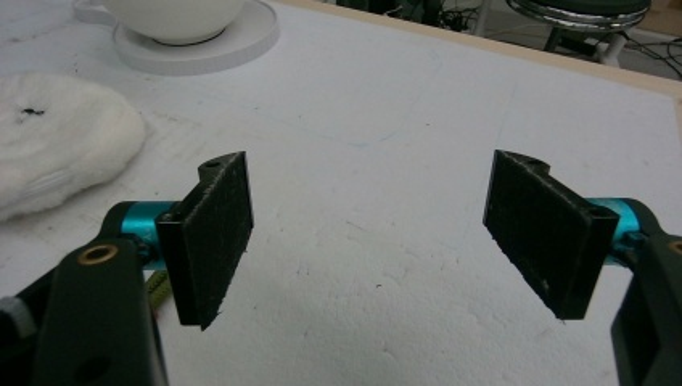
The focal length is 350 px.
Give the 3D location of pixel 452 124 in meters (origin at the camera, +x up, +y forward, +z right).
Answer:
(0.053, 0.274, 0.088)

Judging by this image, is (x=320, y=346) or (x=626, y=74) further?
(x=626, y=74)

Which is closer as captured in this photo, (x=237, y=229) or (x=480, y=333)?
(x=237, y=229)

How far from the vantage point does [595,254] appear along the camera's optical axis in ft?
0.246

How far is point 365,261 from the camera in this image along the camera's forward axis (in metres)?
0.192

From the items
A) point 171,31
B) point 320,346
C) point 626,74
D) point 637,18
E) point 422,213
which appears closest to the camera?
point 320,346

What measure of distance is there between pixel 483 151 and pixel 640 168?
0.108 meters

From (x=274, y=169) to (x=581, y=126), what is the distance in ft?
0.791

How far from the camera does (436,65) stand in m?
0.337

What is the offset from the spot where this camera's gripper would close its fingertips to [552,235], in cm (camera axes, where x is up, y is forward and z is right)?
(-0.4, -2.9, 4.2)

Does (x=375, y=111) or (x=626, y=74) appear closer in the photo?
(x=375, y=111)

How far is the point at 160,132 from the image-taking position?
0.266 m

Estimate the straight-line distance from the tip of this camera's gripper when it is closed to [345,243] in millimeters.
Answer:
90

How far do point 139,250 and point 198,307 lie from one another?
0.019 metres

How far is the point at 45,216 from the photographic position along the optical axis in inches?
8.34

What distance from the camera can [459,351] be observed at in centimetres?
16.0

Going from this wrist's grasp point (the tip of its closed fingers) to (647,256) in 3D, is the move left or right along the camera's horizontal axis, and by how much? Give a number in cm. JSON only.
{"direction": "right", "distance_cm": 5.3}

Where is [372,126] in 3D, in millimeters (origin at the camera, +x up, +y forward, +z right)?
(52, 273, 25)

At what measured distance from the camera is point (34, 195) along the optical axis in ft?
0.668

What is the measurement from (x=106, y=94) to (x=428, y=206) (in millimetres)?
239

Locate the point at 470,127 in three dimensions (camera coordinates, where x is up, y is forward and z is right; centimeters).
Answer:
(5.0, 27.1, 10.1)

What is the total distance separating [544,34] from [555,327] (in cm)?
219.3

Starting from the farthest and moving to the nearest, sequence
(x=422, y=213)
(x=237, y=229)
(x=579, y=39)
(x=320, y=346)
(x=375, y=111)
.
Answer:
1. (x=579, y=39)
2. (x=375, y=111)
3. (x=422, y=213)
4. (x=320, y=346)
5. (x=237, y=229)

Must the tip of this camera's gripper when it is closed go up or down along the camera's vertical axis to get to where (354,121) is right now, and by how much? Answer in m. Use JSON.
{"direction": "up", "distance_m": 0.063}

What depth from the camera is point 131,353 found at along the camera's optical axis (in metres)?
0.048

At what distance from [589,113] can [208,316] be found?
1.072 feet

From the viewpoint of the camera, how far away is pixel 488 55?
35.1cm
